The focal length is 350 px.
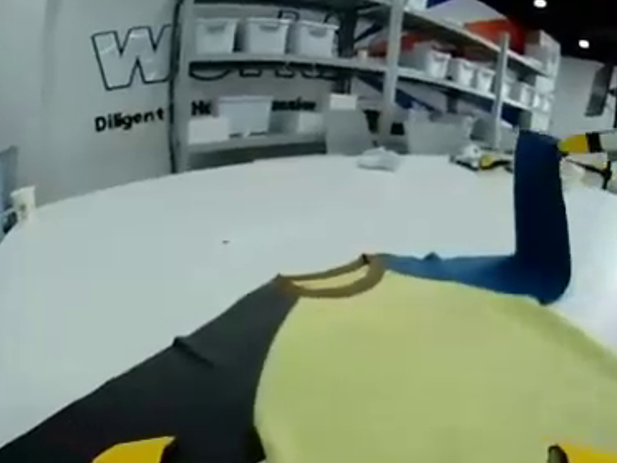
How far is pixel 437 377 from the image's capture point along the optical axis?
0.830 ft

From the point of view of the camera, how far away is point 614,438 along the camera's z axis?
0.531ft

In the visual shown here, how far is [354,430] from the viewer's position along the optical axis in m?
0.207

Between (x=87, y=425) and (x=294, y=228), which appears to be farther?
(x=294, y=228)

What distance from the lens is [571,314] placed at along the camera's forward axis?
1.092 feet

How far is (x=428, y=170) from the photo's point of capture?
112.6cm

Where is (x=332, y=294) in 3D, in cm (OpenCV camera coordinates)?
(2.5, 6.7, 36.9)

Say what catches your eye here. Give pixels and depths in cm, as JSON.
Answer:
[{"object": "white table", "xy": [155, 254], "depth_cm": 47.3}]

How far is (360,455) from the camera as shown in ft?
0.619

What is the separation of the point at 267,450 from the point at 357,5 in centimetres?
304.1

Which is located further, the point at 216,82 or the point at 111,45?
the point at 216,82

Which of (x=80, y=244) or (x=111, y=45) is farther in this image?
(x=111, y=45)

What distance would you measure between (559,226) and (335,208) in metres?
0.402

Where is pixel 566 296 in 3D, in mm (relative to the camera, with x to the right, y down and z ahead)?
(344, 75, 374)

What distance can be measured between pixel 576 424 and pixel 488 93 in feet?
12.259

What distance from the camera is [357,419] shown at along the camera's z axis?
0.711ft

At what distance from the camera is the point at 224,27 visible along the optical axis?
6.152ft

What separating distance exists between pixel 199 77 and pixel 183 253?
237.9cm
